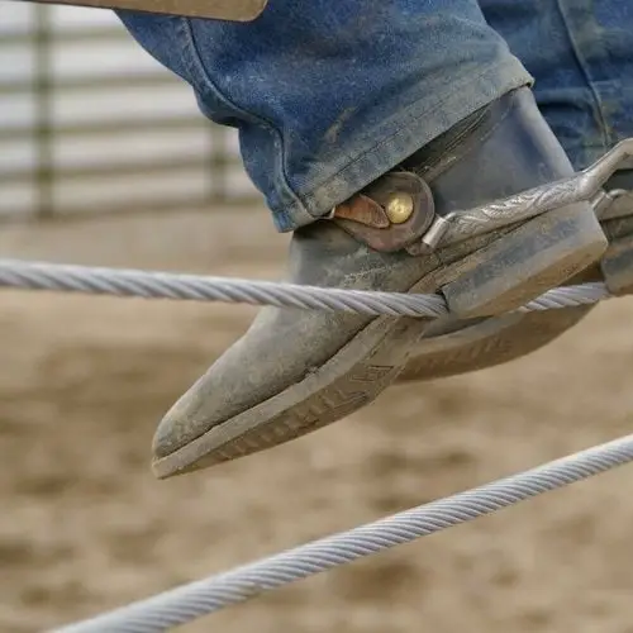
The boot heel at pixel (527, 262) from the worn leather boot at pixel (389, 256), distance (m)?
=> 0.086 m
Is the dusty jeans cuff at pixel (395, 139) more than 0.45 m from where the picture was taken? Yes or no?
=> Yes
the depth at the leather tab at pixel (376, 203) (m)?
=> 1.050 m
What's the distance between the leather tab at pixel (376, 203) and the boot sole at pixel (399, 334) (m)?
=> 0.079 m
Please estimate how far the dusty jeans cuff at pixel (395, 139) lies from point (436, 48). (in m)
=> 0.053 m
